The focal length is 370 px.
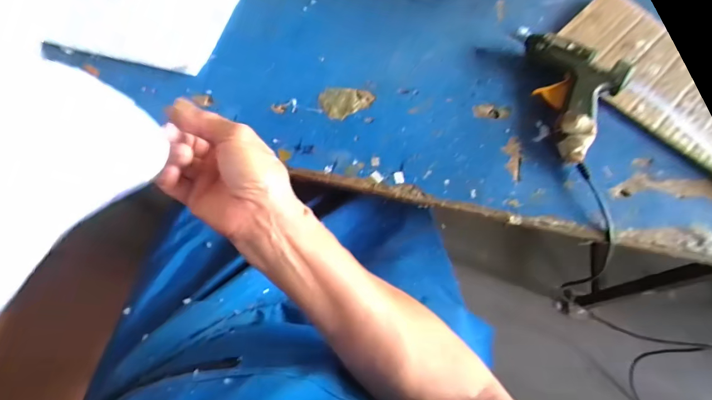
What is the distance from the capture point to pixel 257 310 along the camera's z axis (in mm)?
381

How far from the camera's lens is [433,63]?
433 mm

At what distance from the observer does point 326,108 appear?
0.40 metres

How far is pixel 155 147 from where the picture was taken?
0.23 m

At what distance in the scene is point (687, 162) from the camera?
383 millimetres

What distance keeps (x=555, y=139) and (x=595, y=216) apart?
0.09m

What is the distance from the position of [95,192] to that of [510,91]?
393mm

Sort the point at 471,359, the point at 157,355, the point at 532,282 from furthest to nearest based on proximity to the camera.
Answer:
the point at 532,282
the point at 157,355
the point at 471,359

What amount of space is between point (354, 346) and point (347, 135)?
0.21 meters

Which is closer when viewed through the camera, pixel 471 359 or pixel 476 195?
pixel 471 359

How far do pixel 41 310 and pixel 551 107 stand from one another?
26.75 inches

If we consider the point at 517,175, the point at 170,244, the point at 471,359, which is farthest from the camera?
the point at 170,244

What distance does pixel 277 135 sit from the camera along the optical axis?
1.280 feet

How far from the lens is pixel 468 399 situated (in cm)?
26.9

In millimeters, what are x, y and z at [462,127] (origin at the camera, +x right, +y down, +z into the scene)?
(114, -78, 401)

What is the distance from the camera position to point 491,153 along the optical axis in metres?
0.39

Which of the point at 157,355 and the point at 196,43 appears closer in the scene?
the point at 157,355

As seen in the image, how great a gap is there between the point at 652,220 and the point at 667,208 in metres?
0.02

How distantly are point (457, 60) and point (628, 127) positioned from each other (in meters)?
0.20

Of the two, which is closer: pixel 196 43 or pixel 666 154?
pixel 666 154

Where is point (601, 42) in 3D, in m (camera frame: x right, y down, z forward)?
(0.288, -0.184, 0.438)

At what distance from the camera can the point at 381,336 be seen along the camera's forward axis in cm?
26.0

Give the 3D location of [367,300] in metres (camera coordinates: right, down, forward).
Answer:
(0.009, 0.073, 0.270)
